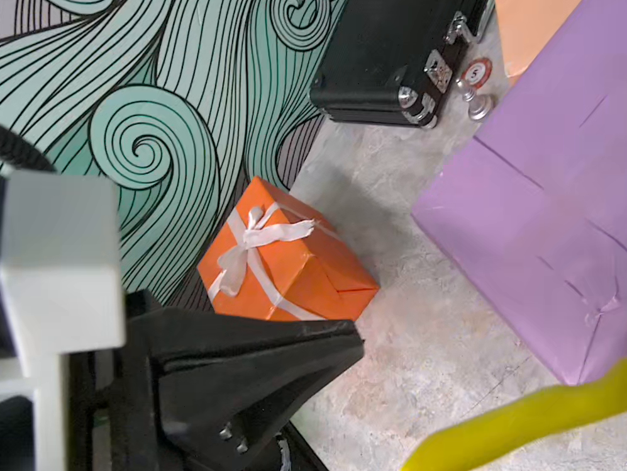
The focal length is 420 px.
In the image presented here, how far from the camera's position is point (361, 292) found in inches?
18.27

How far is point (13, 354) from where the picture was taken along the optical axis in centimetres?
11.7

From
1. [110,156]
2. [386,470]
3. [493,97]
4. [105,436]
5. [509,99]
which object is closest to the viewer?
[105,436]

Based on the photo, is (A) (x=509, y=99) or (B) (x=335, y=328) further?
(A) (x=509, y=99)

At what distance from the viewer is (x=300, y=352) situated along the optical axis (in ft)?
0.574

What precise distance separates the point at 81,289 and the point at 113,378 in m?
0.067

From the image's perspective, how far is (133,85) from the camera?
0.622 metres

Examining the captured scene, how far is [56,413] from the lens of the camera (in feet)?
0.418

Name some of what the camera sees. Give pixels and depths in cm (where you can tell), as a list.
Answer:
- yellow ribbon [595, 398]
- orange box [289, 265]: 43.8 cm

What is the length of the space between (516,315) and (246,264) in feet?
1.067

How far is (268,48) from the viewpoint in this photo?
69.2 centimetres

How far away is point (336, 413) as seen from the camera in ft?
1.496

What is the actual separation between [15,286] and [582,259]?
0.234m

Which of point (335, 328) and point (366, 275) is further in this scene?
point (366, 275)

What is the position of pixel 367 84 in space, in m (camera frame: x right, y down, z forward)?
(0.071, -0.169, 0.536)

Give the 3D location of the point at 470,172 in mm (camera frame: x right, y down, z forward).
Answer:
(110, -40, 286)

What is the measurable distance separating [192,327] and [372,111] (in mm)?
434

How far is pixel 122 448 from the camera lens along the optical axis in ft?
0.470
